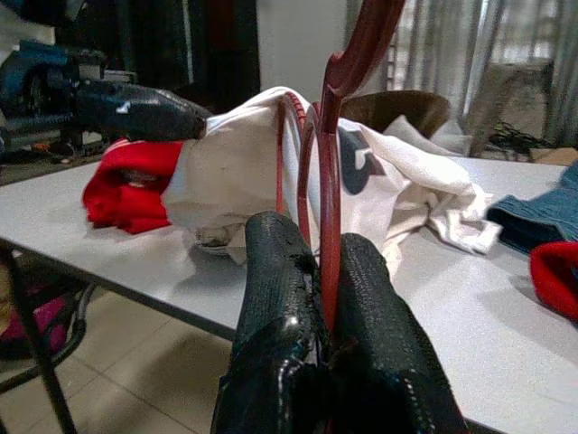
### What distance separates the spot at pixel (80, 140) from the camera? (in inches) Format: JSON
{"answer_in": 10.2}

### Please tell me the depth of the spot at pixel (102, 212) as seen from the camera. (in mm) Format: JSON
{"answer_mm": 508}

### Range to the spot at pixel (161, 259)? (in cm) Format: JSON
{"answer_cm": 43.0}

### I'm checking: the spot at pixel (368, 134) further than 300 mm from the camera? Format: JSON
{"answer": true}

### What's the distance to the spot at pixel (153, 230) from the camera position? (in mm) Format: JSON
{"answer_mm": 508}

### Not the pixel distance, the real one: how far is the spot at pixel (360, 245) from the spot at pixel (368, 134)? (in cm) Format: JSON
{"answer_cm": 41.5}

